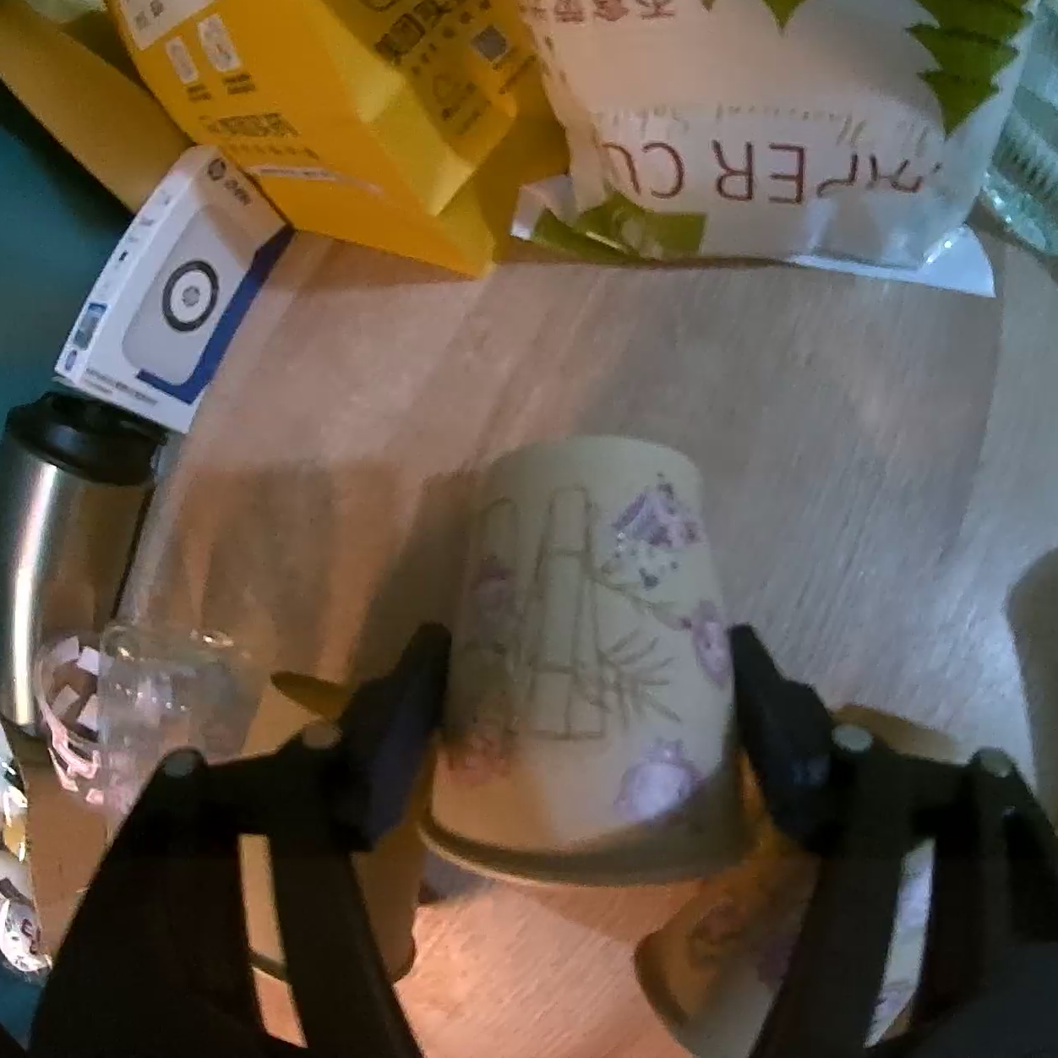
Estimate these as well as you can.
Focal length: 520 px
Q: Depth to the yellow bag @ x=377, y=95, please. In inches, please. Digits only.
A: 3.8
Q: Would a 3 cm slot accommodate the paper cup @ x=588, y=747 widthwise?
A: Nope
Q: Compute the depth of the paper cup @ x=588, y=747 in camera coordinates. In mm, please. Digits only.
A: 80
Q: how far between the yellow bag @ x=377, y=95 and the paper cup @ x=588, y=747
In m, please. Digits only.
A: 0.161
